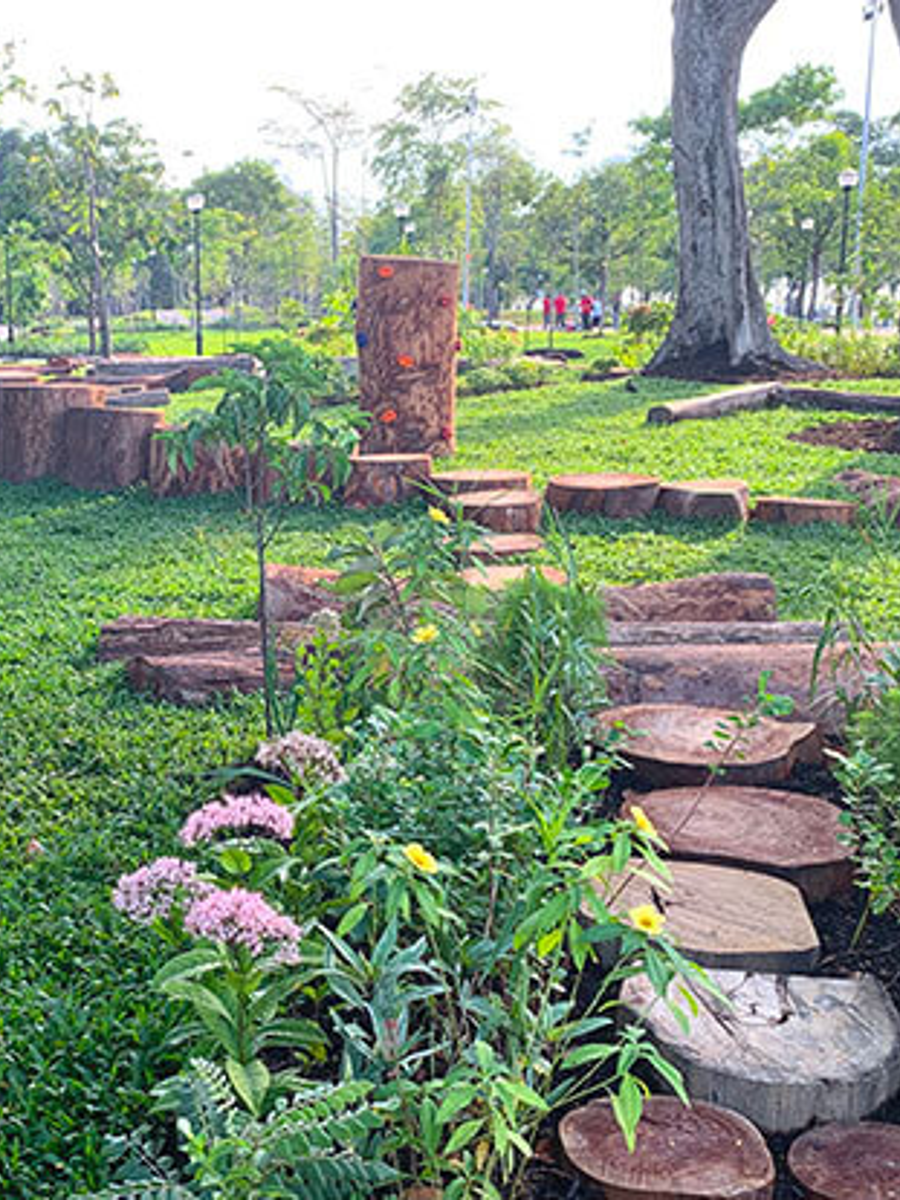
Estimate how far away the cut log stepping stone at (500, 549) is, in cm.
601.2
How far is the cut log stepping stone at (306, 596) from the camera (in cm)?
514.5
